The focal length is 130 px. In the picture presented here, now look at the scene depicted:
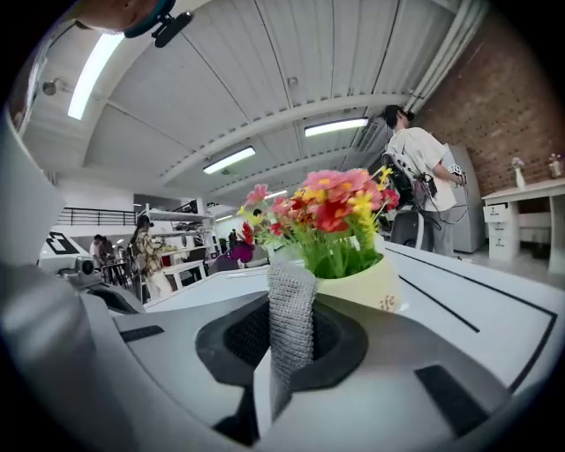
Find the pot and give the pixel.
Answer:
[365,288]

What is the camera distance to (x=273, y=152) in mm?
3209

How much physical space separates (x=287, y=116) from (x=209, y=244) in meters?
3.917

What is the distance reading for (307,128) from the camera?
2039 mm

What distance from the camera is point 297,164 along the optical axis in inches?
155.04

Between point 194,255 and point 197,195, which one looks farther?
point 197,195

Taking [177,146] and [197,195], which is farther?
[197,195]

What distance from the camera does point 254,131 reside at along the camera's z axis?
2.051 metres

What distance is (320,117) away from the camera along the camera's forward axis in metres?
2.230

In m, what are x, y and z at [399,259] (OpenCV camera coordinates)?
(0.284, 0.084, 0.264)

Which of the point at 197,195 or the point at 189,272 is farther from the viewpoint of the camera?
the point at 197,195

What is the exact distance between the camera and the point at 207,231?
138.98 inches

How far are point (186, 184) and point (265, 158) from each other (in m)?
2.472

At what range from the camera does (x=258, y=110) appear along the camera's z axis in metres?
1.811

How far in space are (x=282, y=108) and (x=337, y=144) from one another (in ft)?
7.095

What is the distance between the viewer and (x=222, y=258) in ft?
4.933

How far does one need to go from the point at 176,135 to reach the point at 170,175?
3.975ft

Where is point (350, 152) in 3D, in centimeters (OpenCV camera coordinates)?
(201.5, -225.5, 356.7)
